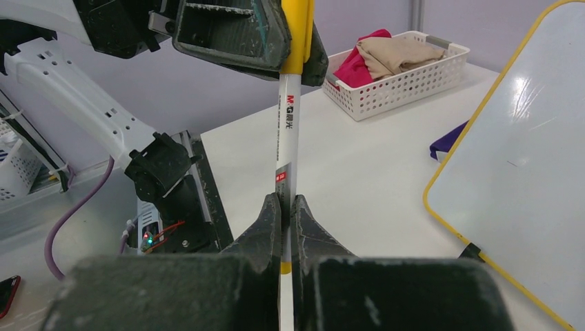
> How far back from the lens is the surface at (21,81)?
A. 112.6cm
B. 65.8cm
C. 38.5cm
C
> How far back from the lens is the surface at (531,72)?
A. 32.4cm
B. 63.8cm
A
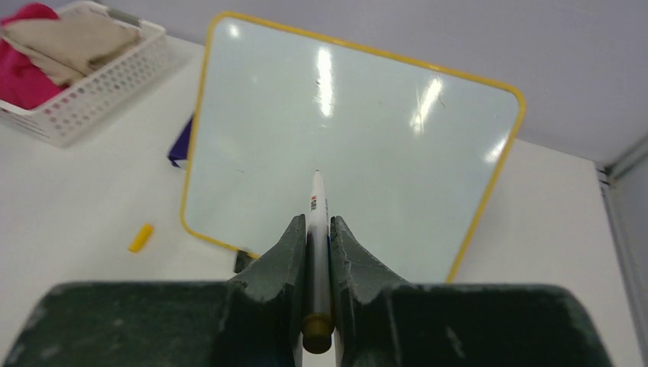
> How far back from the lens is the surface at (207,111)?
A. 15.4cm
B. 24.5cm
C. 39.1cm
C
> How far back from the lens is the surface at (559,265)?
A. 83.4cm
B. 29.2cm
C. 49.3cm
D. 17.3cm
C
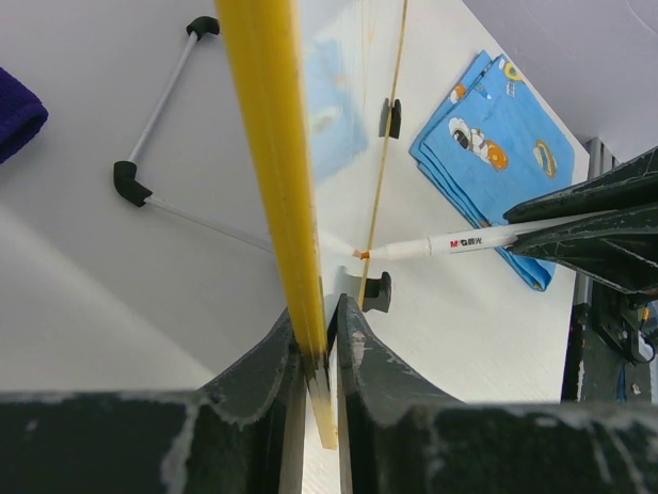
> How far back from the lens is the surface at (292,152)?
A. 6.1cm
B. 10.0cm
C. 26.9cm
D. 16.4cm
A
> How far back from the lens is the surface at (59,282)?
A. 36.4cm
B. 65.3cm
C. 20.3cm
D. 117.1cm
C
